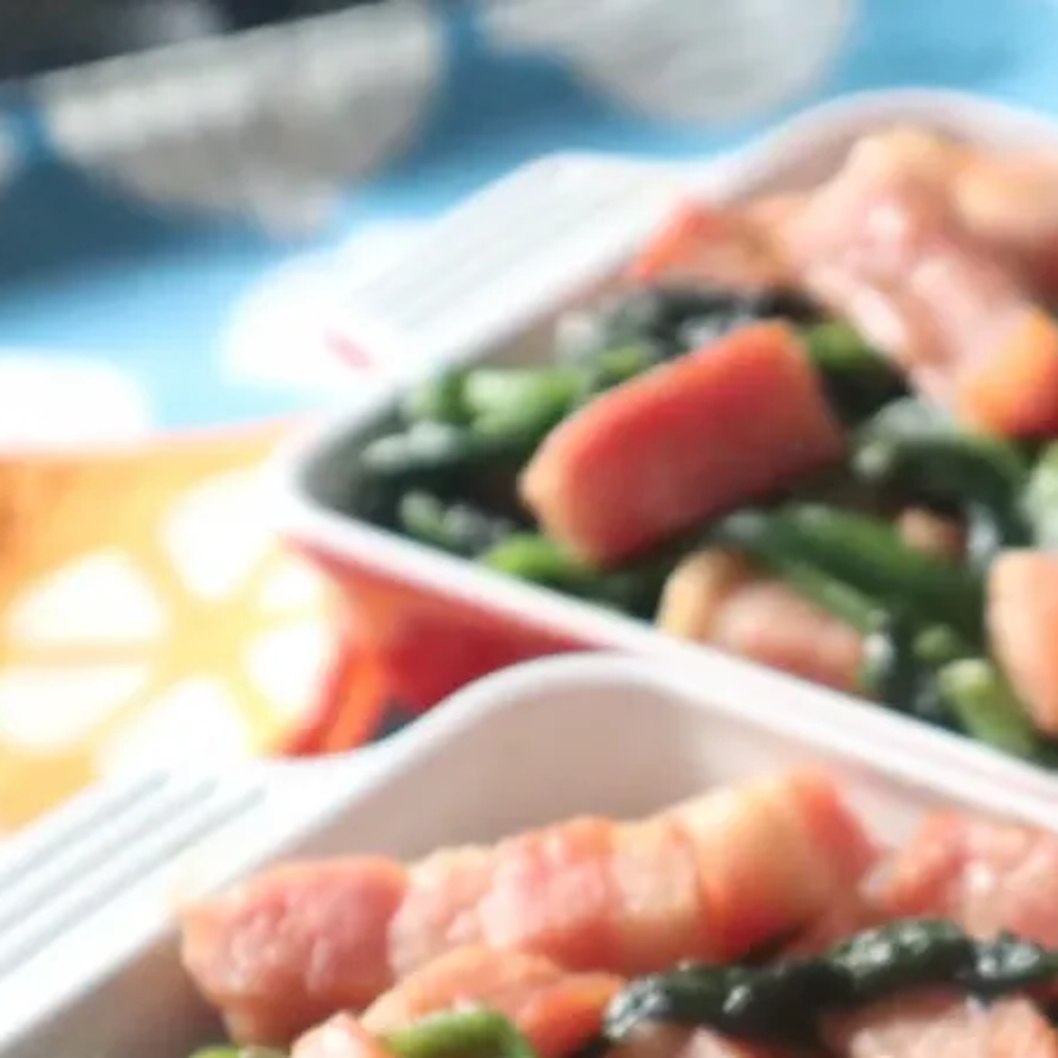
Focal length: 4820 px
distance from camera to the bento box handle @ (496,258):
63.7 centimeters
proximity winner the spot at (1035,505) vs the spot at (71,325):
the spot at (1035,505)
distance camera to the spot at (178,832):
51.4 centimeters
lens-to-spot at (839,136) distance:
65.7 centimeters
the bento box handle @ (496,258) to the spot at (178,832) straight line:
15.0 centimeters
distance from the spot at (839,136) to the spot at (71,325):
11.4 centimeters
